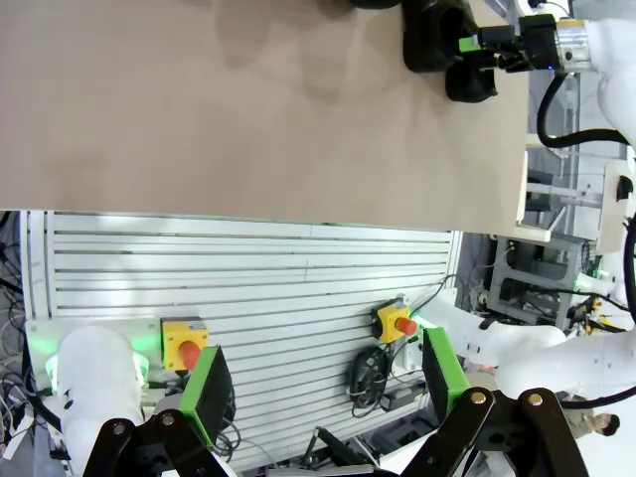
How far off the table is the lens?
45.4 centimetres
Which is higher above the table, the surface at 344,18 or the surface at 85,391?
the surface at 85,391
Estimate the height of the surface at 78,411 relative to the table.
7.6 centimetres
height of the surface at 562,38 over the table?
28.1 centimetres
